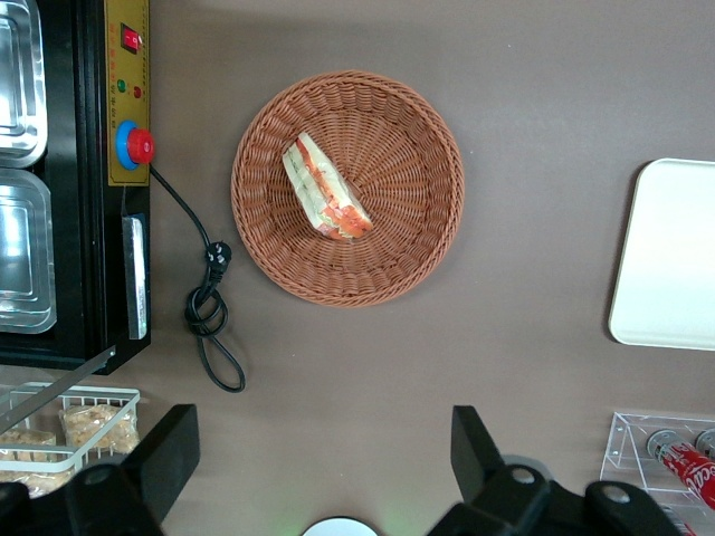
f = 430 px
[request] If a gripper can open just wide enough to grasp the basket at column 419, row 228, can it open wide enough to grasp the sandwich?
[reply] Yes.
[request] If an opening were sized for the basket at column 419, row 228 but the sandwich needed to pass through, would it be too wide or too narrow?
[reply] Too wide.
